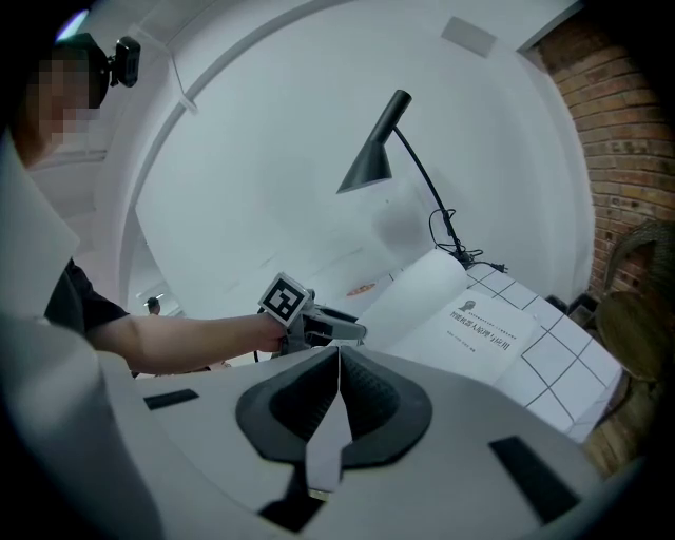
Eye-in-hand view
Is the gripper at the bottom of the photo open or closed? Closed, or nearly so
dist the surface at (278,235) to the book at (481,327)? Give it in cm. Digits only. 71.0
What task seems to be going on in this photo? Someone seems to be using hand-held grippers to handle an open book on a table.
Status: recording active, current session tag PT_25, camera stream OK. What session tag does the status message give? PT_25
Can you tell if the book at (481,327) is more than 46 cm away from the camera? Nope
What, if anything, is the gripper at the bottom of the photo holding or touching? Nothing that can be clearly seen
